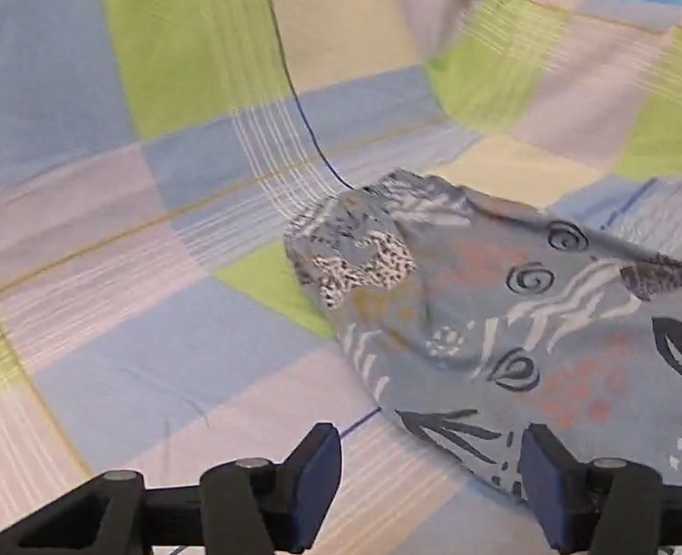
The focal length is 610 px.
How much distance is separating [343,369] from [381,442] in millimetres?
72

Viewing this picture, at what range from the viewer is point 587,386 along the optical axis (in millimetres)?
295

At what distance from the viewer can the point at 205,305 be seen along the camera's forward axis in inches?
17.82

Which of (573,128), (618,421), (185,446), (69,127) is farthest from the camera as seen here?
(573,128)

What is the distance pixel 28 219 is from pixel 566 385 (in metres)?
0.396

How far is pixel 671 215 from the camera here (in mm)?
445

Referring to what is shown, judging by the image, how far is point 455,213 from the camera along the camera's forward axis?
467 millimetres

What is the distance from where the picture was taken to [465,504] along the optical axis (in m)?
0.254

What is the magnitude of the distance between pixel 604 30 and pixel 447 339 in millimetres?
422

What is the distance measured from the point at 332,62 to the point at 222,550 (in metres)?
0.599

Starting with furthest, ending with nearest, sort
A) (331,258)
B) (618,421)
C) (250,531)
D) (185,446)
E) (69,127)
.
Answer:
(69,127) > (331,258) > (185,446) > (618,421) > (250,531)

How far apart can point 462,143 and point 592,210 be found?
0.674 ft

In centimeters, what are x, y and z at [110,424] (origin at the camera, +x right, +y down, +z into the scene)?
(-14.3, 8.7, 34.8)

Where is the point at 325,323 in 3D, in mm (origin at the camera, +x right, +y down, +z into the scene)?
(-11, 31, 408)

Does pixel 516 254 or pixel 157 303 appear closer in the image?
pixel 516 254

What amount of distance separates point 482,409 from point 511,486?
0.165 ft

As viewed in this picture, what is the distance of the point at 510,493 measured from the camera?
0.251m

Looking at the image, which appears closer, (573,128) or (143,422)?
(143,422)

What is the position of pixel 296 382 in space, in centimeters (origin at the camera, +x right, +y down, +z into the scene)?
(-2.7, 6.1, 35.7)

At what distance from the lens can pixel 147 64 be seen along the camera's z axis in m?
0.492

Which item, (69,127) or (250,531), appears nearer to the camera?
(250,531)

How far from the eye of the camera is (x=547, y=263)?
39.5cm

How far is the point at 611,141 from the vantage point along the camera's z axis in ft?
1.811
